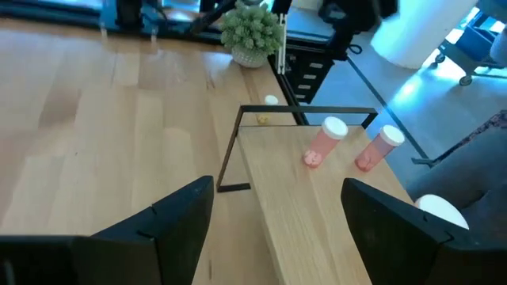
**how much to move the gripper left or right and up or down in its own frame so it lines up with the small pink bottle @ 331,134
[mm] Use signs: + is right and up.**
71, -27

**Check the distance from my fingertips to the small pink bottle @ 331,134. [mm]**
185

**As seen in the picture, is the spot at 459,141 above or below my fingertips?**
above

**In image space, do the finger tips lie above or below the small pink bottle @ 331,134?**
below

